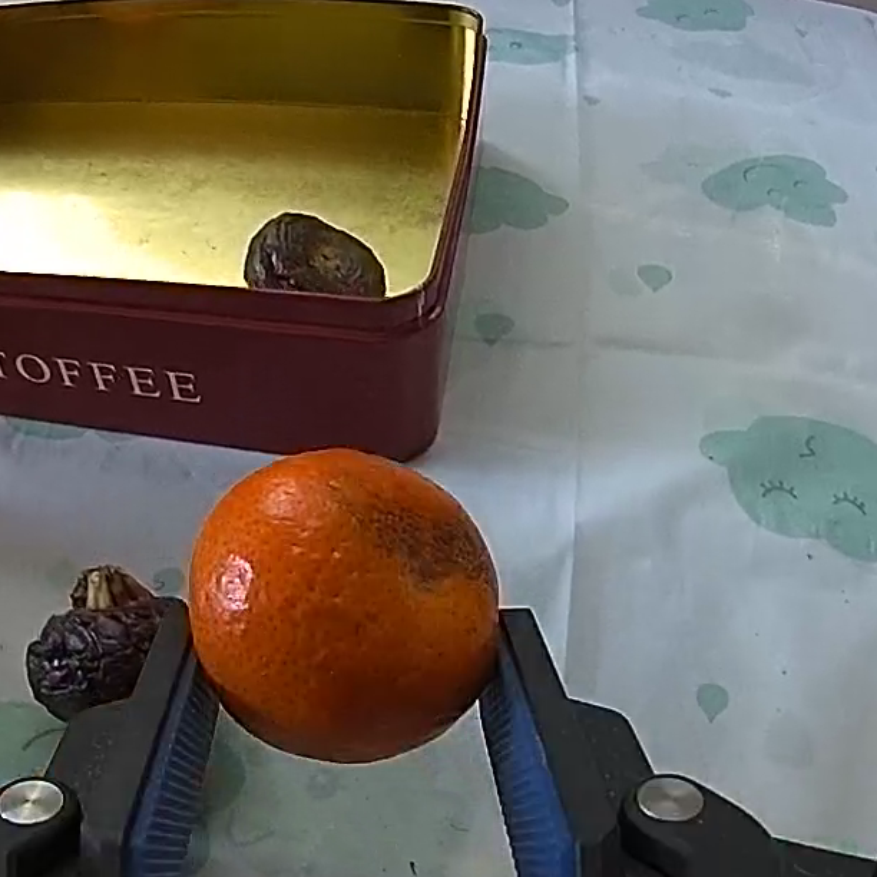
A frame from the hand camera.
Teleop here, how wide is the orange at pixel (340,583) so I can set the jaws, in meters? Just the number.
0.037
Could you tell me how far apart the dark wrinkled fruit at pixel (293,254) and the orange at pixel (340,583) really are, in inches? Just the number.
5.8
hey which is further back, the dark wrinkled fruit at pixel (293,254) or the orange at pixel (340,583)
dark wrinkled fruit
